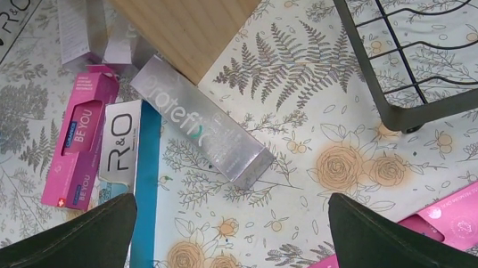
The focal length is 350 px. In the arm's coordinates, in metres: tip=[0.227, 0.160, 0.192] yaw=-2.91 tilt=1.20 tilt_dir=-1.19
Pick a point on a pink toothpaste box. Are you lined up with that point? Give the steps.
Pink toothpaste box: pixel (476, 214)
Spot straight below the gripper: (304, 236)
Offset right in the picture ~ 0.126 m
Offset up in the picture ~ 0.009 m
Picture right, in the arm's axes = (cos(yaw), sin(yaw)) = (cos(-2.91), sin(-2.91)) = (-0.973, -0.230)
Picture up, in the arm's axes = (-sin(yaw), cos(yaw)) = (0.230, -0.973)
Move = offset right * picture right + offset up * picture up = 0.126 * (-0.973, -0.230) + 0.009 * (0.230, -0.973) = (-0.121, -0.038) m
Goal = tip + move = (0.227, 0.160) + (-0.121, -0.038) = (0.106, 0.122) m
Length of the move = sqrt((-0.121)**2 + (-0.038)**2) = 0.127 m
Lined up (within 0.02 m)? 0.127 >= 0.02, so no
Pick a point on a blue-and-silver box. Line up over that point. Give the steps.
Blue-and-silver box: pixel (131, 181)
Spot straight below the gripper: (304, 236)
Offset right in the picture ~ -0.157 m
Offset up in the picture ~ 0.052 m
Picture right, in the arm's axes = (cos(yaw), sin(yaw)) = (cos(-2.91), sin(-2.91)) = (-0.973, -0.230)
Picture up, in the arm's axes = (-sin(yaw), cos(yaw)) = (0.230, -0.973)
Move = offset right * picture right + offset up * picture up = -0.157 * (-0.973, -0.230) + 0.052 * (0.230, -0.973) = (0.165, -0.014) m
Goal = tip + move = (0.227, 0.160) + (0.165, -0.014) = (0.392, 0.146) m
Length of the move = sqrt(0.165**2 + (-0.014)**2) = 0.166 m
Lined up to begin with (within 0.02 m)? 0.166 >= 0.02, so no
